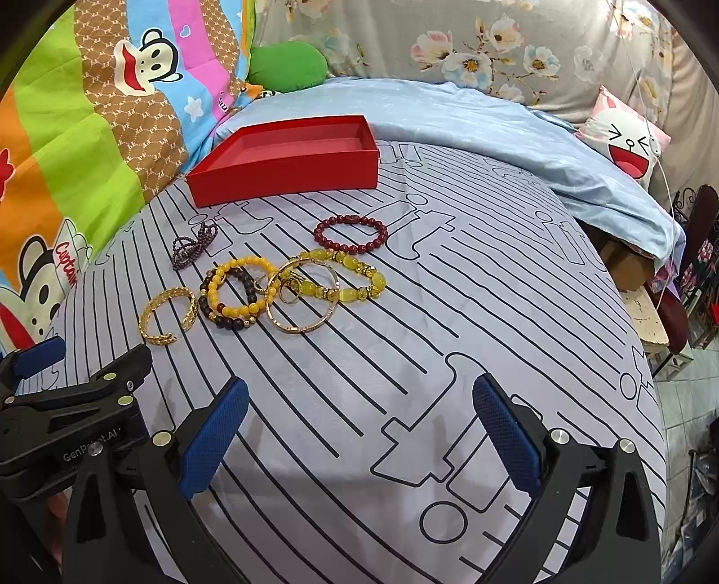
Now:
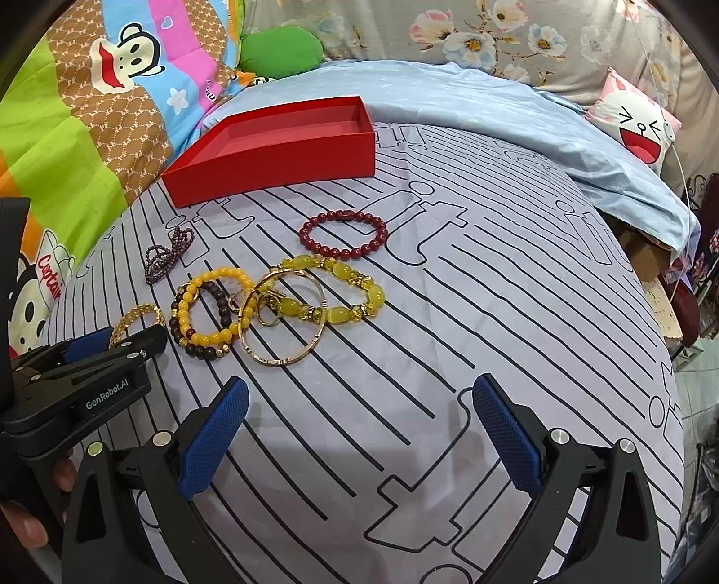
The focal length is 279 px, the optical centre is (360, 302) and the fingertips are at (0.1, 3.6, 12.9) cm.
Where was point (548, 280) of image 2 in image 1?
[523, 275]
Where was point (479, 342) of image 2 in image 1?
[463, 319]
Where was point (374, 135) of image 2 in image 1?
[377, 153]
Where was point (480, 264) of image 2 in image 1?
[464, 261]
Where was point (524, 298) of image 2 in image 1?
[502, 288]
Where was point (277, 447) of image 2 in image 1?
[296, 397]
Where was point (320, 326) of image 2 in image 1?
[333, 303]
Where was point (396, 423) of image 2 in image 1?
[396, 377]
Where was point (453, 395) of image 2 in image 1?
[441, 357]
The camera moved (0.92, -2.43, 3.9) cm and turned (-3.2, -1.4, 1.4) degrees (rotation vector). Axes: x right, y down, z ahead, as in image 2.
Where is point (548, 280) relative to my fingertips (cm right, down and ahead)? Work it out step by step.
Match in image 1: (523, 275)
Lens distortion: too large to triangulate
Depth ~ 17.9 cm
Right of the camera ~ 14.4 cm
Down from the camera ~ -1.6 cm
From the fingertips = (right, down, depth) - fingertips = (14.4, -1.6, 17.9) - (0.1, 3.6, 12.9) = (14.3, -5.2, 5.0) cm
If I closed now, would that point be between the fingertips? no
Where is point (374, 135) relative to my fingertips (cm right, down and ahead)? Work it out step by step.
Match in image 1: (377, 153)
Lens distortion: too large to triangulate
Depth ~ 22.8 cm
Right of the camera ~ 1.3 cm
Down from the camera ~ -15.7 cm
From the fingertips = (right, down, depth) - fingertips = (1.3, -15.7, 22.8) - (0.1, 3.6, 12.9) = (1.2, -19.3, 9.9) cm
If I closed now, would that point be between the fingertips? no
